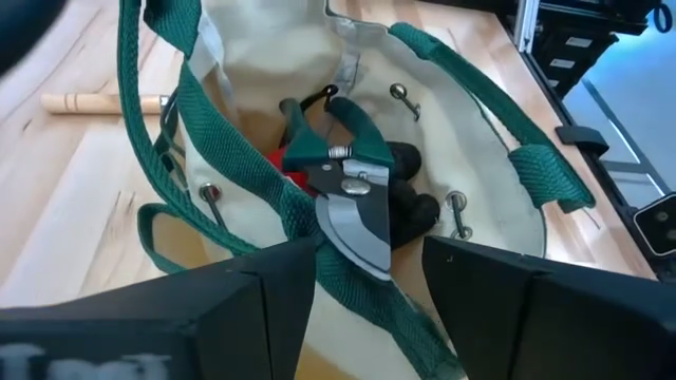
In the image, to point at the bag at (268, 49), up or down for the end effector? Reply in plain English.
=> Go up.
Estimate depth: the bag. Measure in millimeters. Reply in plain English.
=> About 205 millimetres from the camera.
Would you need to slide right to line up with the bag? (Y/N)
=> N
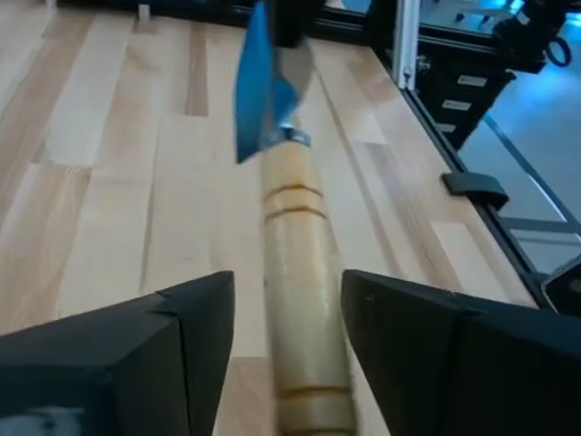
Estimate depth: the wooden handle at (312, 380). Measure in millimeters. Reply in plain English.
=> About 80 millimetres from the camera.
